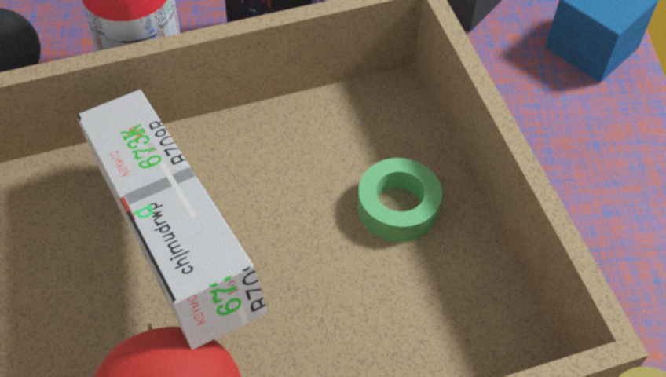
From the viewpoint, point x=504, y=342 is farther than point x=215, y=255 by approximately 94 mm.
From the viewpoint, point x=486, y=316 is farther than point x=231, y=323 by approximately 97 mm.
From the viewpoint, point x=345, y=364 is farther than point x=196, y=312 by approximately 93 mm.
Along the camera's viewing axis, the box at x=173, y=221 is 489 mm out.
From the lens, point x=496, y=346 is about 557 mm away.
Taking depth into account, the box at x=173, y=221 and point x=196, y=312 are 58 mm apart.
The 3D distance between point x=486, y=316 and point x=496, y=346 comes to 21 mm.
